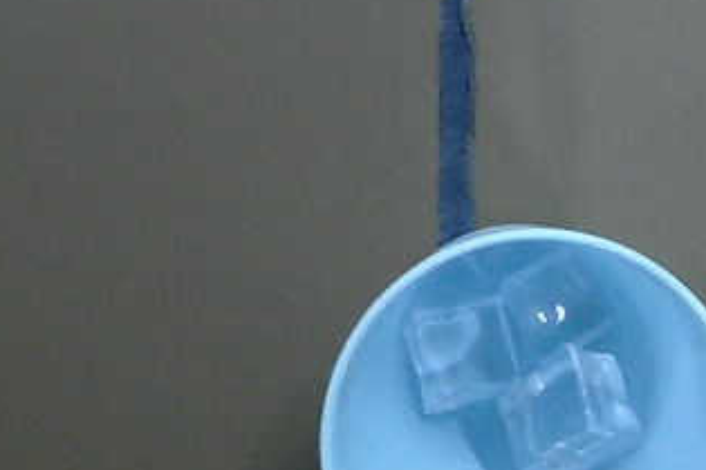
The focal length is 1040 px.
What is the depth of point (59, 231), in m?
0.266
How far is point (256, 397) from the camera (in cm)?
26.7
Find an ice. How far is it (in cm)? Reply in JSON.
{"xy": [570, 417], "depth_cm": 25.6}
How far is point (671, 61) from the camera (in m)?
0.264
